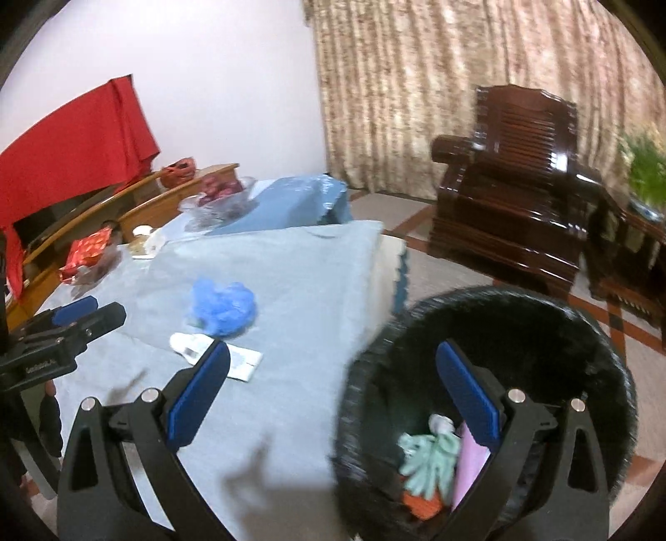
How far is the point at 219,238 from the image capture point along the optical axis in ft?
1.81

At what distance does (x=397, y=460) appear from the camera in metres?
0.26

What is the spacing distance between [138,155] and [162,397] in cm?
151.0

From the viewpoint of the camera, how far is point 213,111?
1491mm

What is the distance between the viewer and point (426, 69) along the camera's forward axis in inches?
53.90

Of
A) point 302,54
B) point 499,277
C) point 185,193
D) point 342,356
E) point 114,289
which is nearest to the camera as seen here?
point 342,356

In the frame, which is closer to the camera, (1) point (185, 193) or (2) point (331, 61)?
(1) point (185, 193)

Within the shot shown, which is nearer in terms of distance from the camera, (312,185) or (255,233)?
(255,233)

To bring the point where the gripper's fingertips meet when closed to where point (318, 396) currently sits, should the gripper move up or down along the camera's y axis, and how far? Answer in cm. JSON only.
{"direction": "down", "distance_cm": 8.0}

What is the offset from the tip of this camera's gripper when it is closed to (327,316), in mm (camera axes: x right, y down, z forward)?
(-9, 18, 181)

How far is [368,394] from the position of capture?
20.6cm

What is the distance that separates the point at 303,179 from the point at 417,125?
1.33 meters

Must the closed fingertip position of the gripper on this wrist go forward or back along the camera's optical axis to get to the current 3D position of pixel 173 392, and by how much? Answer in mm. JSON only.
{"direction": "back", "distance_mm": 63}

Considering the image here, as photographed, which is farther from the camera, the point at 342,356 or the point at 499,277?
the point at 499,277

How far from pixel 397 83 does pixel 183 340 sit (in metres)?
2.18

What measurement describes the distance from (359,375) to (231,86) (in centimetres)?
217.5

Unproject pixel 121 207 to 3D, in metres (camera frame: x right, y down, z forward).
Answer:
(-1.207, -0.371, 1.039)

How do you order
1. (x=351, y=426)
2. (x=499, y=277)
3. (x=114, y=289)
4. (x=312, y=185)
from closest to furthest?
(x=351, y=426) → (x=114, y=289) → (x=312, y=185) → (x=499, y=277)

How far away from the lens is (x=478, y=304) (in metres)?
0.28

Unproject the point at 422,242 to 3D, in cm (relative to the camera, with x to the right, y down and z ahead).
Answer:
(51.4, -17.4, 141.5)

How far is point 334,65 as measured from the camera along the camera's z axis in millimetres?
1812

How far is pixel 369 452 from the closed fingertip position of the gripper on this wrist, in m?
0.12

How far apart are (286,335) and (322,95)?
8.424 feet

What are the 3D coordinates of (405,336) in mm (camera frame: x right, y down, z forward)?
(76, 68, 258)

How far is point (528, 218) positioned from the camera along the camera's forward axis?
32.26 inches

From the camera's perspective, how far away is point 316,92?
2.05 metres

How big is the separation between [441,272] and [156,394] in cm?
124.6
